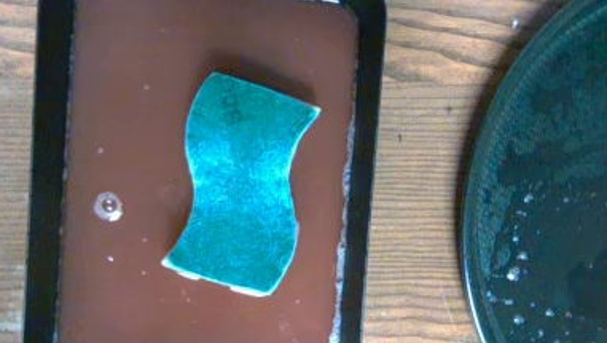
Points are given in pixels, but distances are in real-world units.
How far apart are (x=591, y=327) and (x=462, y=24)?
223mm

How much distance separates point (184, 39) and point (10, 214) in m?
0.15

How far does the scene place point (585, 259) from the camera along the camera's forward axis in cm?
34.8

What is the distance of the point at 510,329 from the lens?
341mm

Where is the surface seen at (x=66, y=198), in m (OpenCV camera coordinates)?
(-0.142, 0.016, 0.306)

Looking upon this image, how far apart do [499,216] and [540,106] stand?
3.05 inches

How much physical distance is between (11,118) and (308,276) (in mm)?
203

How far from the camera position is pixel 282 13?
1.060 feet

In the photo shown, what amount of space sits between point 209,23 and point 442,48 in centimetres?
14.9

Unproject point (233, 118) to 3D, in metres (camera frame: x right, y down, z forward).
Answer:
(-0.041, -0.030, 0.303)

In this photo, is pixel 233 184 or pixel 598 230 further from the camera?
pixel 598 230

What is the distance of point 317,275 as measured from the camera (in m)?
0.33

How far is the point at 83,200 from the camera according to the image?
0.31 m

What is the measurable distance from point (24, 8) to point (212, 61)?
0.378 ft

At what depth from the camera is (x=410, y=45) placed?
1.111 feet

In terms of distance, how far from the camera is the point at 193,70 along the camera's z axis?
0.32m

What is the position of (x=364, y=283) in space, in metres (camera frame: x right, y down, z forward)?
(0.036, 0.067, 0.308)

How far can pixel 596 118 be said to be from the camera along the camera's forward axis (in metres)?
0.35

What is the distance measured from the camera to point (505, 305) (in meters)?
0.34
